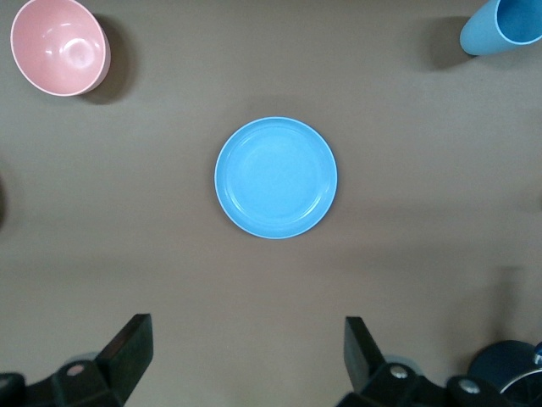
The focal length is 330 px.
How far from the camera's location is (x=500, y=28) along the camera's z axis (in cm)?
48.5

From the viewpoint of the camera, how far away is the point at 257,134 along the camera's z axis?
1.754ft

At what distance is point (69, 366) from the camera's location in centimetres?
10.5

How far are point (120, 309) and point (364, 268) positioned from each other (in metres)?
0.452

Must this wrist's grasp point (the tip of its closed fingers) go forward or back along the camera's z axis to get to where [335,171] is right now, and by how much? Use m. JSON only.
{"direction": "forward", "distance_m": 0.369}

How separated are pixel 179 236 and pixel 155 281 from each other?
3.80 inches

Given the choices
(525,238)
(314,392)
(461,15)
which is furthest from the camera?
(314,392)

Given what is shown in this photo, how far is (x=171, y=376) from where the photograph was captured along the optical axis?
2.059 ft

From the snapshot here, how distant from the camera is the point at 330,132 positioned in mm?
538

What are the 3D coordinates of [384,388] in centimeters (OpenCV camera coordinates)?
(3.3, 5.5, 9.7)

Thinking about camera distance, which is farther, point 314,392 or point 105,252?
point 314,392

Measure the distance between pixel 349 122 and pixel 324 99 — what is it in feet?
0.179

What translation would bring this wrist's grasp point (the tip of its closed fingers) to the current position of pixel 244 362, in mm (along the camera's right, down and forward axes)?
(-44, 239, 456)

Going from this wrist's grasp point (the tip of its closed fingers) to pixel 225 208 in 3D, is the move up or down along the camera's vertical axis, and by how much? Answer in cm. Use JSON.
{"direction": "up", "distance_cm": 5.4}

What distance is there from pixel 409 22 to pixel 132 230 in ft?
1.860

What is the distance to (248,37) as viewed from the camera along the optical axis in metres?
0.511

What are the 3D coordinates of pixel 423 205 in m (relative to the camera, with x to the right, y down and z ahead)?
(0.258, 0.001, 0.559)

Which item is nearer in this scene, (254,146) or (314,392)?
(254,146)

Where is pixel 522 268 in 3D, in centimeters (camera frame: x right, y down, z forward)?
(44.5, 11.3, 57.8)

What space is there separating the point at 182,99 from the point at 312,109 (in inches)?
8.35

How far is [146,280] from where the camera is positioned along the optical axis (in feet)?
1.935

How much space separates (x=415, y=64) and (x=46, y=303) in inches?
30.23

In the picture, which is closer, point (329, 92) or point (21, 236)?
point (329, 92)

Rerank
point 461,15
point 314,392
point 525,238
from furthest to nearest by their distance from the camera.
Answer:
1. point 314,392
2. point 525,238
3. point 461,15

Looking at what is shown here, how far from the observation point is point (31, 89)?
0.529 metres

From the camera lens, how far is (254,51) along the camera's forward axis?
51.5 centimetres

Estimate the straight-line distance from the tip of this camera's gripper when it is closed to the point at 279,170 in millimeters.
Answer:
401
